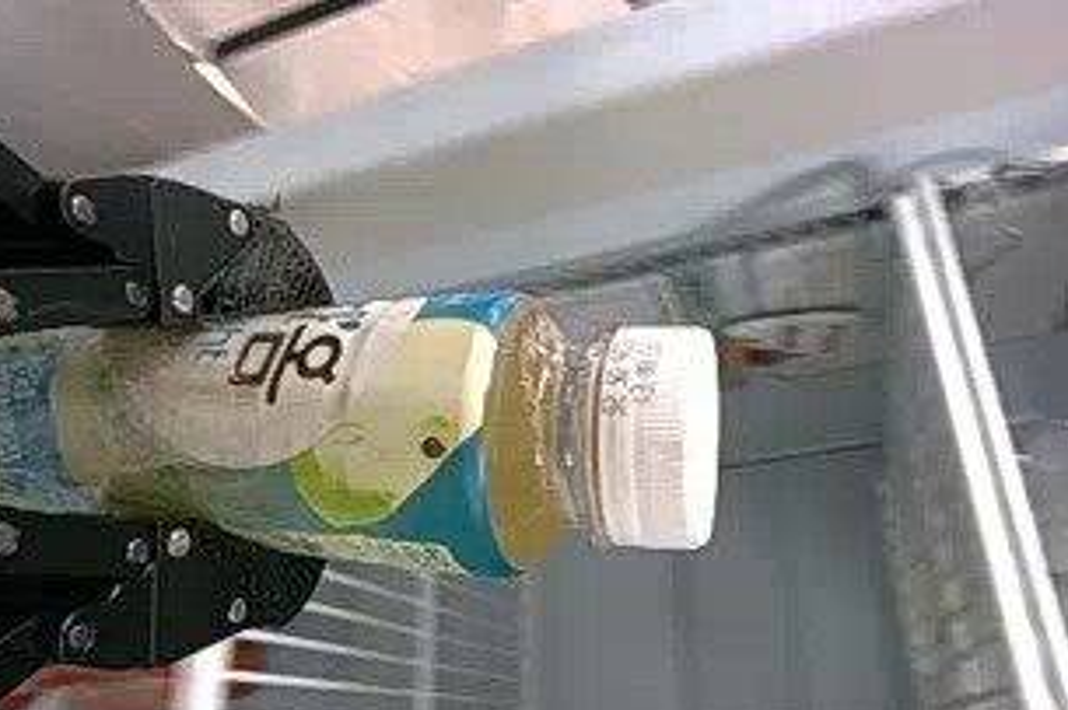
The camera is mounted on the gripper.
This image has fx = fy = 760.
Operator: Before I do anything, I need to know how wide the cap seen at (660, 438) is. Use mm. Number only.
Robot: 22
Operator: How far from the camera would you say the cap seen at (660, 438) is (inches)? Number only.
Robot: 5.0
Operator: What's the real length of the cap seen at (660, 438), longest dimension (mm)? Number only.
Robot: 39
